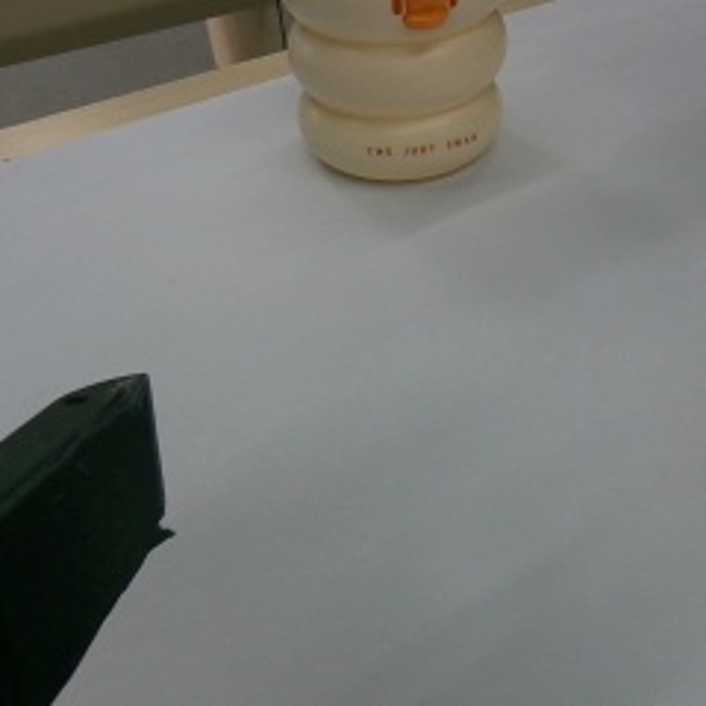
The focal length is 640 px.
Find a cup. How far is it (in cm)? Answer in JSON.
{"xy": [398, 89], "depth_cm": 27.2}
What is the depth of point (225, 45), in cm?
204.3
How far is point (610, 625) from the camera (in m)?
0.159
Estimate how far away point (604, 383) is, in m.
0.216
